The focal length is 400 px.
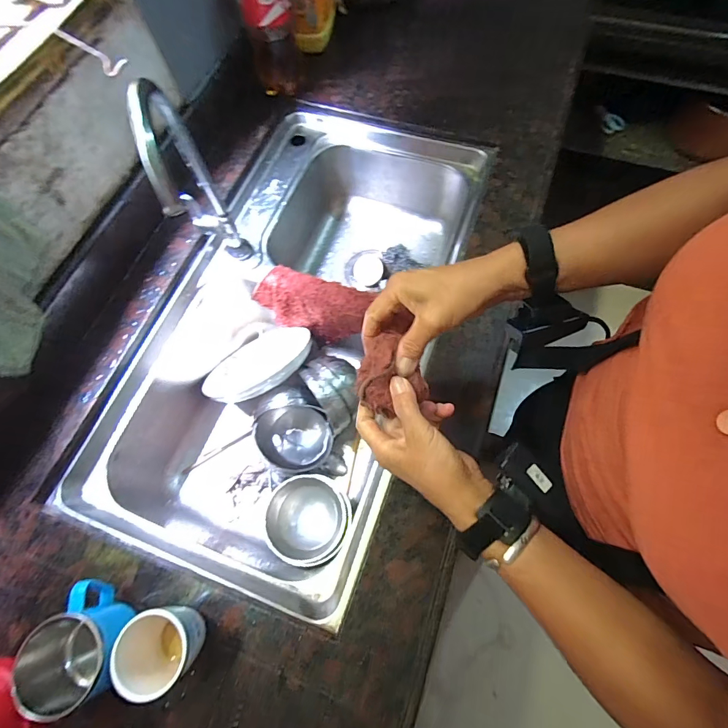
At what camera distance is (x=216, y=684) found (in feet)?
1.400

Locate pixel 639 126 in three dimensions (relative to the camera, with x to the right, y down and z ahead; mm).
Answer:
(763, -658, 1098)

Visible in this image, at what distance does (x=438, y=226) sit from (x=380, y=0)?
464 millimetres

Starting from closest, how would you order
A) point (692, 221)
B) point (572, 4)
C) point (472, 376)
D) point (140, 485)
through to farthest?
1. point (692, 221)
2. point (472, 376)
3. point (140, 485)
4. point (572, 4)

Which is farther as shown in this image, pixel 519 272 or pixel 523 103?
pixel 523 103

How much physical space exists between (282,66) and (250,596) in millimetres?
862

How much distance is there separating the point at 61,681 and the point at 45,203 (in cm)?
53.2

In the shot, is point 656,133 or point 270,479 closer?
point 270,479

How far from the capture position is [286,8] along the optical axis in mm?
631

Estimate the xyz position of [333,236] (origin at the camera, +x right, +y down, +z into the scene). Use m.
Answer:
(-0.068, -0.281, 0.876)

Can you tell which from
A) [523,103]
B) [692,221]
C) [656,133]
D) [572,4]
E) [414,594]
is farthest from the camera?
[656,133]

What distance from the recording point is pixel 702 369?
0.211 m

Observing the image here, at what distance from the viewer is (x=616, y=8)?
0.827 meters

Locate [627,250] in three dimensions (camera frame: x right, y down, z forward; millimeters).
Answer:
(218, -94, 327)

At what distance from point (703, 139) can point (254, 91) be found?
1175 mm

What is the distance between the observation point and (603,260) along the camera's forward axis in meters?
0.336

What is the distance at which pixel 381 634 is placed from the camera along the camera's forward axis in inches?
17.05

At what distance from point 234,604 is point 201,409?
0.406 meters

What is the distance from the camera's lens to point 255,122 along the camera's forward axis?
749mm

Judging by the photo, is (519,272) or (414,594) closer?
(519,272)

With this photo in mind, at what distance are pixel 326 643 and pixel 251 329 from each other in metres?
0.545

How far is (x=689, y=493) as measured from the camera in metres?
0.202

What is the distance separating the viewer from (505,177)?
26.21 inches
